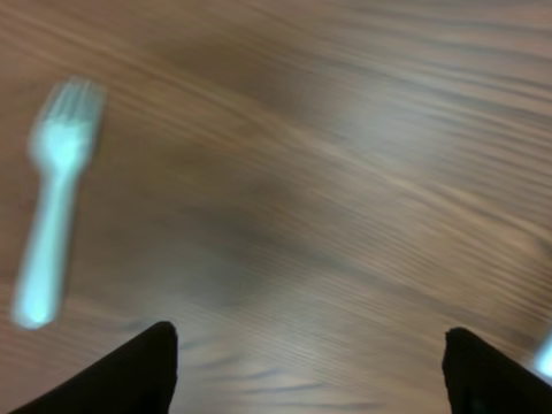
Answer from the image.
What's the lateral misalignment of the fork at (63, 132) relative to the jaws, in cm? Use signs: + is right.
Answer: -14.9
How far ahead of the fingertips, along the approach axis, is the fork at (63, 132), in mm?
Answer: 146
